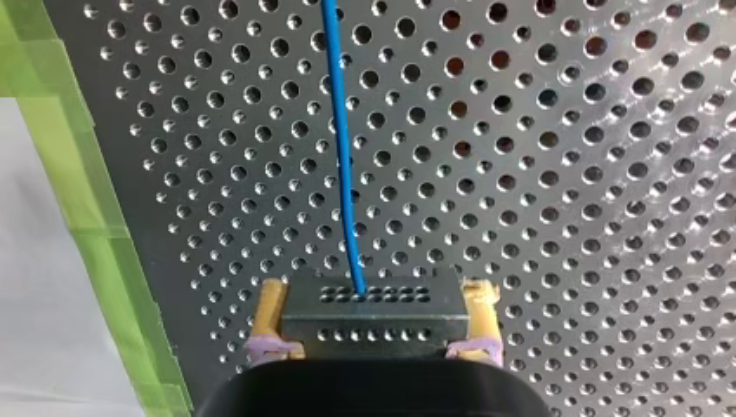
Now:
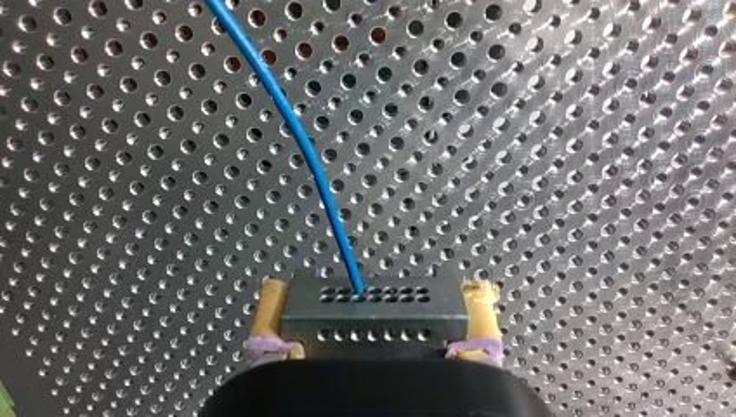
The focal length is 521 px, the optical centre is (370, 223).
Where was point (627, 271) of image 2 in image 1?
out of view
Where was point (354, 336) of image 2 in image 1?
moved
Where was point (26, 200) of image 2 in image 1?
[261, 197]
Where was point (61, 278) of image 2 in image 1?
hidden
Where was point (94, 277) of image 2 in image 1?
hidden
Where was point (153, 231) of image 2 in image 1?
[394, 243]
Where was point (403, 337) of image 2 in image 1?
moved
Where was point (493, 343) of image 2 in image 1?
on the gripper
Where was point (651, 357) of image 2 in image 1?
out of view
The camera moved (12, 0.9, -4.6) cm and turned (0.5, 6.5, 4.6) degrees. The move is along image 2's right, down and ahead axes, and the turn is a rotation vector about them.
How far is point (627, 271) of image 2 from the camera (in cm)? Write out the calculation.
Match in image 1: out of view, so can't triangulate
Depth ≈ 34.3 cm
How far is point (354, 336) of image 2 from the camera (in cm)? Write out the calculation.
Match in image 1: it moved, so can't triangulate
Depth ≈ 11.4 cm
